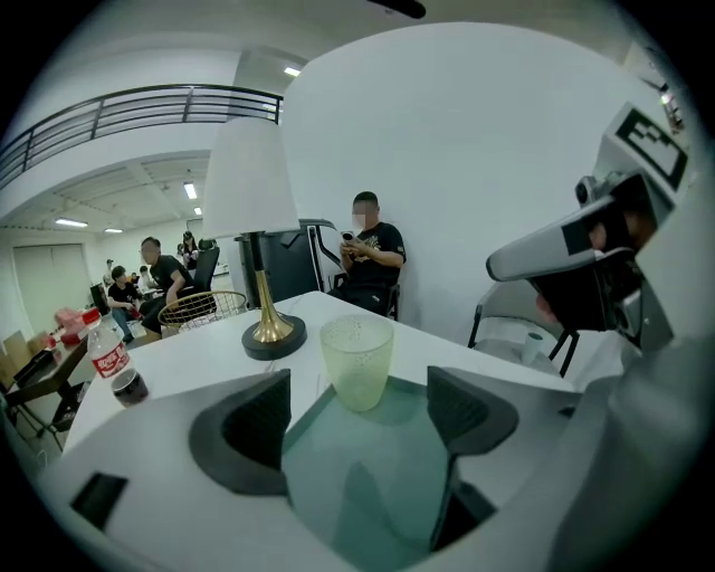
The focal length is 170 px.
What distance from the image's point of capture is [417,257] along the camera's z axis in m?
1.165

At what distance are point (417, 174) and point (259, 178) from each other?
45.52 inches

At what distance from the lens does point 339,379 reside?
0.153 m

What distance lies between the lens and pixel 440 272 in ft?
3.521

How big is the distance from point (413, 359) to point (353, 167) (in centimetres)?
160.6

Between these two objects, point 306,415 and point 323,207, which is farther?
point 323,207

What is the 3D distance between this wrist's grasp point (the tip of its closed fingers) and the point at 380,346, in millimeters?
31

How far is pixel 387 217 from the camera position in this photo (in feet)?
4.078

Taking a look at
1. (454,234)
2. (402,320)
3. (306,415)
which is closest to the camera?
(306,415)

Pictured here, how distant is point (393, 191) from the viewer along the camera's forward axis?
114.4 centimetres

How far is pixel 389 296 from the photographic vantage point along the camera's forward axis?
0.992 m

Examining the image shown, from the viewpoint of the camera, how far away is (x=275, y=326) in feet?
0.949

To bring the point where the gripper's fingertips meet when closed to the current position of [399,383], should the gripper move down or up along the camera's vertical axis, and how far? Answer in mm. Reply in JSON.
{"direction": "down", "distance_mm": 70}

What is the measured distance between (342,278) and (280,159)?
1.145 m

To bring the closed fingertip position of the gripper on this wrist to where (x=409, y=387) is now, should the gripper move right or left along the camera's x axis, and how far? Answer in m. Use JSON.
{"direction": "right", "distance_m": 0.056}

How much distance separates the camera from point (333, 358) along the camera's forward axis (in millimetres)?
142

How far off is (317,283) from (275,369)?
1.126 meters

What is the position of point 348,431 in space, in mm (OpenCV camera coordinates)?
(-12, 158, 154)

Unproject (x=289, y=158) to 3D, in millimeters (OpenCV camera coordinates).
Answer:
(-993, -1881, 1984)

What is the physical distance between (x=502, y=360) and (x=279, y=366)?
0.371 metres

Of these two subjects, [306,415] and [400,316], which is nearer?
[306,415]

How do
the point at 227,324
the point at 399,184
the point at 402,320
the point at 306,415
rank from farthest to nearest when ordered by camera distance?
the point at 402,320 → the point at 399,184 → the point at 227,324 → the point at 306,415

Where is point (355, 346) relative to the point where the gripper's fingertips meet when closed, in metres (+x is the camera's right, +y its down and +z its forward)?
(-0.012, 0.019, 0.092)

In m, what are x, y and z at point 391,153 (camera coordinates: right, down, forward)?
(0.243, -1.010, 1.058)

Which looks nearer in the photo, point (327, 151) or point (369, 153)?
point (369, 153)

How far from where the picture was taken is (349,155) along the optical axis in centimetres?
131.7

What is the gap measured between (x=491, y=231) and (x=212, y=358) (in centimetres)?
125.9
